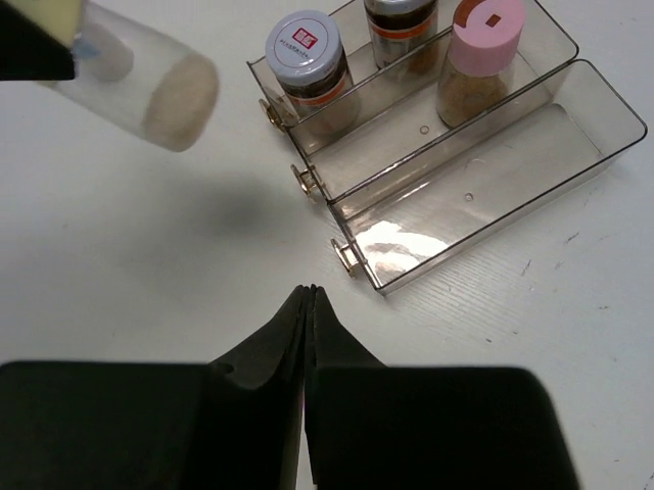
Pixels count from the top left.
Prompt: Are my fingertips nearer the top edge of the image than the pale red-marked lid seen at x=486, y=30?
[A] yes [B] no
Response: [B] no

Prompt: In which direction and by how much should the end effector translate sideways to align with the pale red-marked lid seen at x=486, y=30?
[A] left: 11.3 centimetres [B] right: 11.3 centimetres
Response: [B] right: 11.3 centimetres

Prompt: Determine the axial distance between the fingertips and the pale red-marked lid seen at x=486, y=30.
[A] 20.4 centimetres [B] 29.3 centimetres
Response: [A] 20.4 centimetres

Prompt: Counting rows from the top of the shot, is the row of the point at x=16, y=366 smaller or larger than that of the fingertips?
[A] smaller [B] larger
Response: [B] larger

